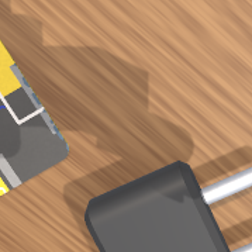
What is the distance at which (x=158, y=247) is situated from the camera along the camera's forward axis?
15.8 centimetres

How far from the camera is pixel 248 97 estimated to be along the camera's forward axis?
0.16 m

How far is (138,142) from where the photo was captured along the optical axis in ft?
0.54

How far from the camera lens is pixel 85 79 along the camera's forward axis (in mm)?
163

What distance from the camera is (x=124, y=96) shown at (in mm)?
163

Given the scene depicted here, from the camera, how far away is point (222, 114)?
0.16m

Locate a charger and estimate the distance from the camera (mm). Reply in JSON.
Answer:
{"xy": [176, 245], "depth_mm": 157}
